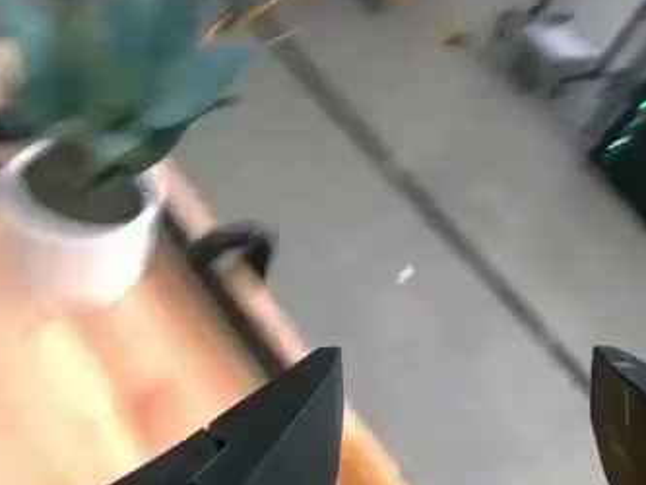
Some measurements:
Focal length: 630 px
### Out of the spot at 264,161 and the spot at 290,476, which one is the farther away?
spot at 264,161

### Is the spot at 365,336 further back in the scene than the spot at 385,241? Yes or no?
No.

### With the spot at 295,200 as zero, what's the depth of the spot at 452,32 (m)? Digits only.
1.12

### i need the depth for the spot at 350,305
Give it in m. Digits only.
1.63

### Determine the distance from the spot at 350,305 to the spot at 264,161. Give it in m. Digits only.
0.53

